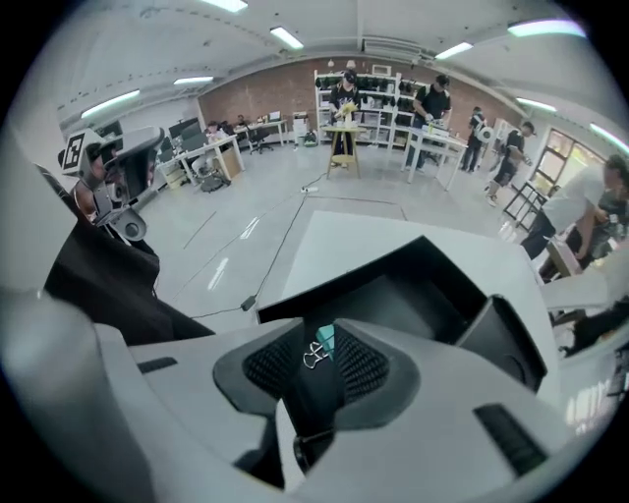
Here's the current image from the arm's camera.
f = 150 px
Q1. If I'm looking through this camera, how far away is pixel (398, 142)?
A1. 3305mm

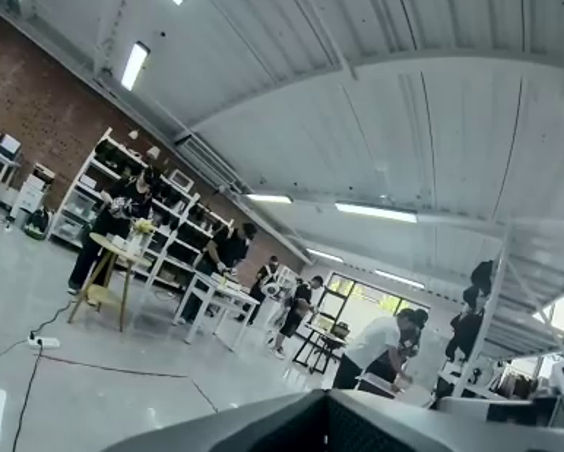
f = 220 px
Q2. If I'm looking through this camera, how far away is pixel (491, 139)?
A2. 1388mm

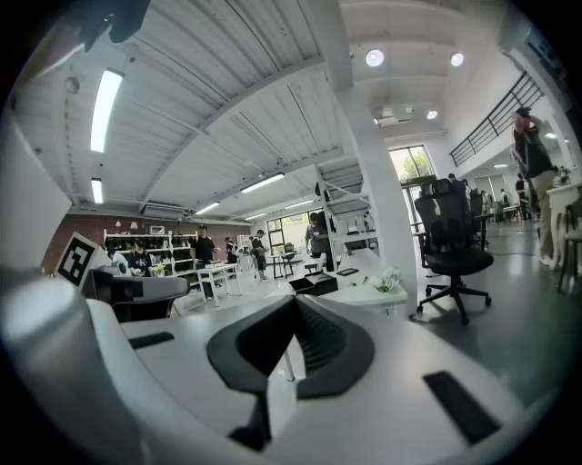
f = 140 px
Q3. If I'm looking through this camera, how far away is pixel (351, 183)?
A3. 2029mm

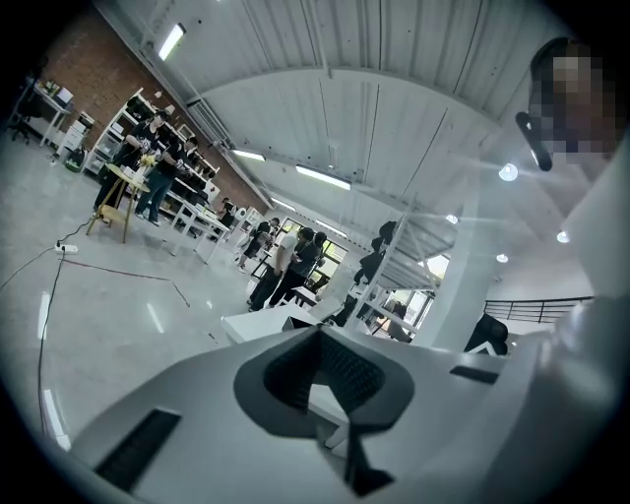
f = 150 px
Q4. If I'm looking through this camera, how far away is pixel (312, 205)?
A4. 4677mm

